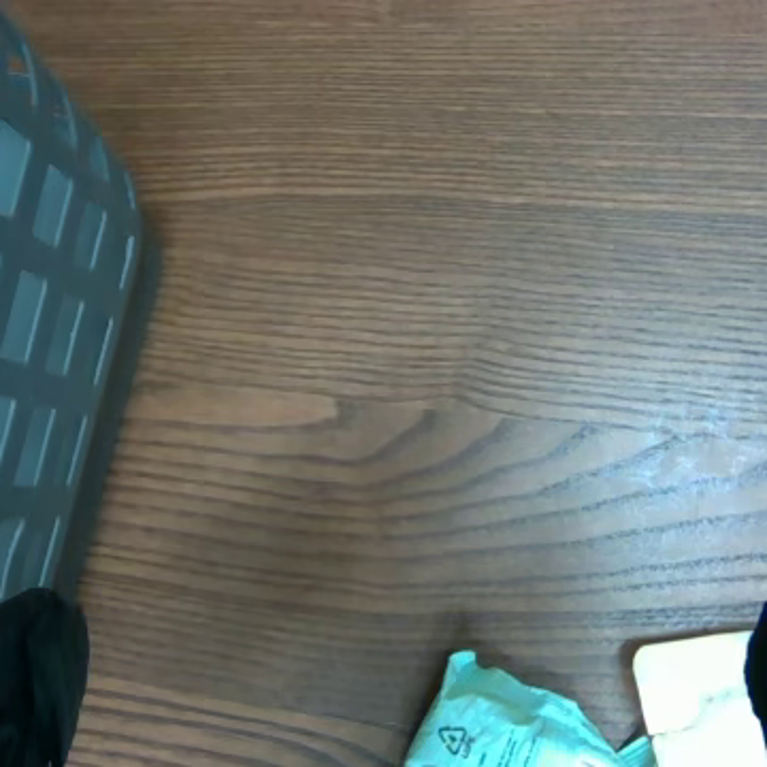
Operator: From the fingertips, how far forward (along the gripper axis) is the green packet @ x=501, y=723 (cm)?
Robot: 8.8
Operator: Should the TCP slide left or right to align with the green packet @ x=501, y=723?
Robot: right
